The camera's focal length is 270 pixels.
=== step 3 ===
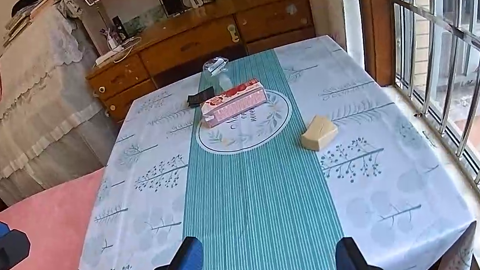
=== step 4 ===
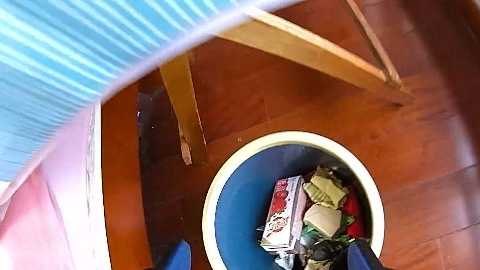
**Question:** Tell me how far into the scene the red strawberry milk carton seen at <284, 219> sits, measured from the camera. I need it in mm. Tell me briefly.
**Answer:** 419 millimetres or so.

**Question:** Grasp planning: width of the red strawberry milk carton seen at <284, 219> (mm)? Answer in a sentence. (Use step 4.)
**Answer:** That'd be about 58 millimetres.

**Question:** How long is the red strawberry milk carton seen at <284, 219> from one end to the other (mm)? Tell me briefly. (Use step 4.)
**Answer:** About 132 millimetres, I think.

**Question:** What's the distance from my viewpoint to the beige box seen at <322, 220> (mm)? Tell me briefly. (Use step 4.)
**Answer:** Approximately 409 millimetres.

